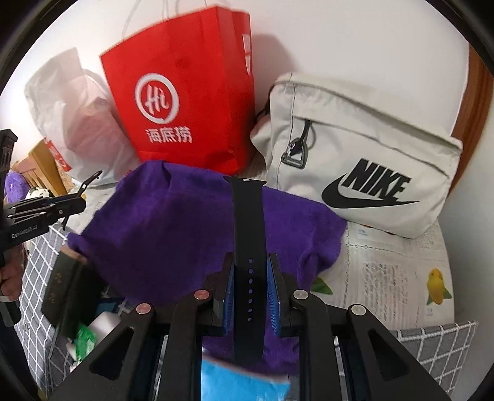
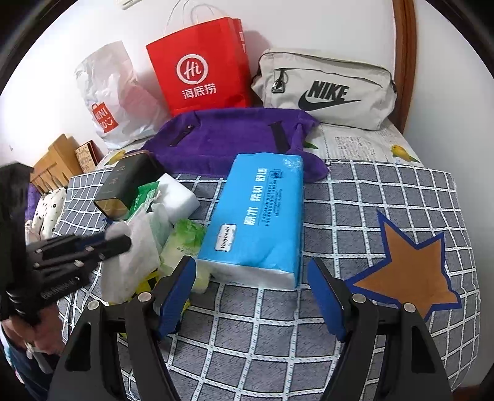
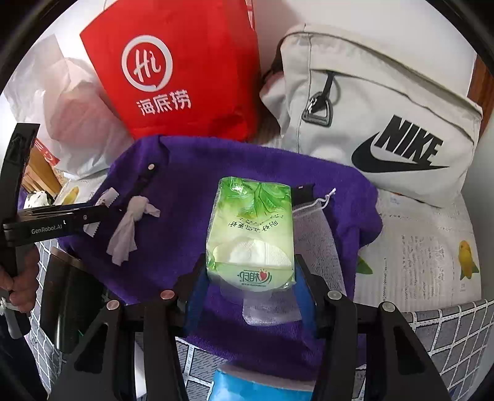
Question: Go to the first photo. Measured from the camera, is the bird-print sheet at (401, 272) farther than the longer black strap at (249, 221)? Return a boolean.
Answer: True

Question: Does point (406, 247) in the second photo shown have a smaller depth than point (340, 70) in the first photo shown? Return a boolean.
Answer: True

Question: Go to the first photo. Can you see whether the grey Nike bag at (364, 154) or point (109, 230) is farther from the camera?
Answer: point (109, 230)

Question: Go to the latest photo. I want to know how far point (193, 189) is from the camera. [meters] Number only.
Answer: 0.232

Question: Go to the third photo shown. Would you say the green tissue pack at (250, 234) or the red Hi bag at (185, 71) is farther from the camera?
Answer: red Hi bag

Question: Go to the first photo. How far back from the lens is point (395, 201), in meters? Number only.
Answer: 0.198

